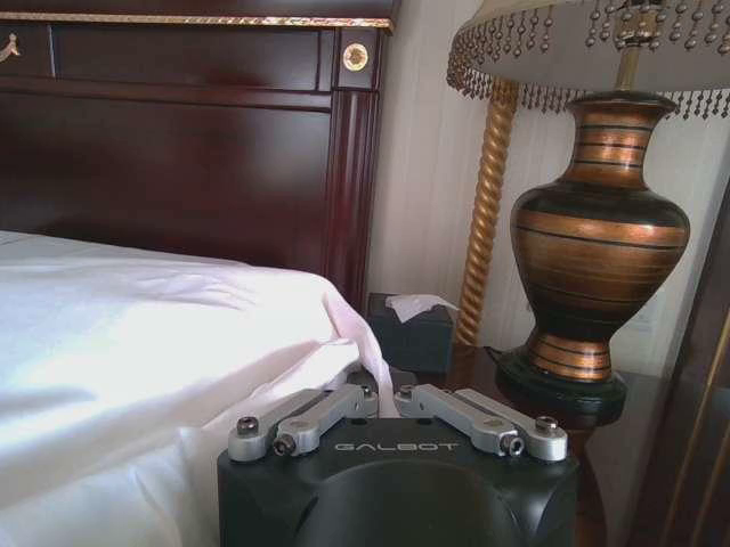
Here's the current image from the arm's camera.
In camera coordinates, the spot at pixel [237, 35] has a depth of 75.6 cm.
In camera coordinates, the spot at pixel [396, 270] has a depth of 94.8 cm.
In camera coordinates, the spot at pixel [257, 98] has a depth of 77.8 cm.
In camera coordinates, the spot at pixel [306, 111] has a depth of 77.0 cm.
